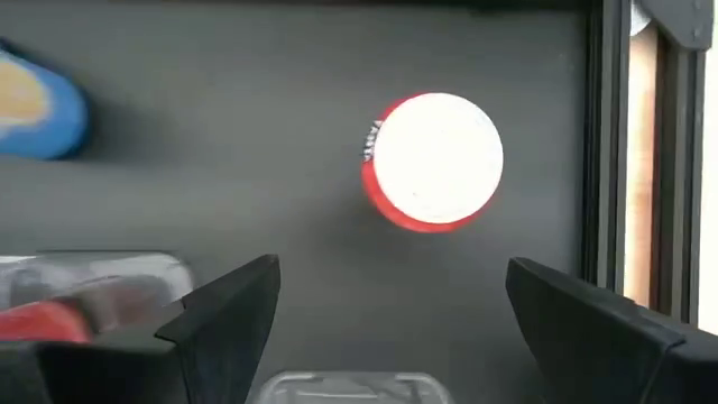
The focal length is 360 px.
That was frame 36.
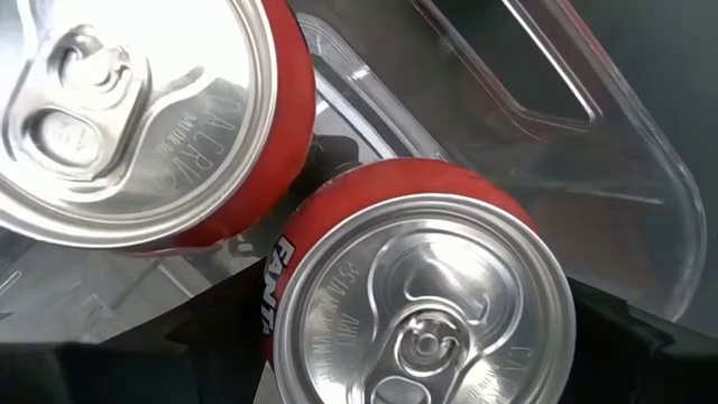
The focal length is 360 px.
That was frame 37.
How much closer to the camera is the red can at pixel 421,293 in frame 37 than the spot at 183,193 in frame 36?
211 mm
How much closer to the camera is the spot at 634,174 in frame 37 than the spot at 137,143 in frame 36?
72 mm
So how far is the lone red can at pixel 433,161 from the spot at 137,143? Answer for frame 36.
about 237 mm
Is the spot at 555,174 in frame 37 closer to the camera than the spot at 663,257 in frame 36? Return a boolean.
true
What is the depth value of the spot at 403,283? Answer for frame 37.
about 65 mm
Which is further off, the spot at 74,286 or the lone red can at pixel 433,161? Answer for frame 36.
the spot at 74,286
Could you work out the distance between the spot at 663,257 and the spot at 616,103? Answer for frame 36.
about 121 mm
